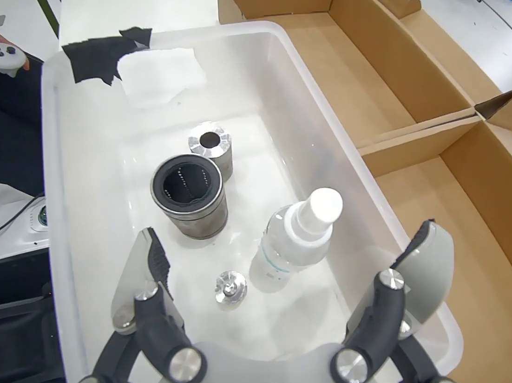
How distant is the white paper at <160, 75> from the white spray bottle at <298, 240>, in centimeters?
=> 20 centimeters
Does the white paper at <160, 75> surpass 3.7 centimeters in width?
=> yes
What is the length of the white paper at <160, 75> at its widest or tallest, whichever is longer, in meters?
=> 0.07 meters
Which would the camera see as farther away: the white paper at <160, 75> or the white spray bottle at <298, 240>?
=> the white paper
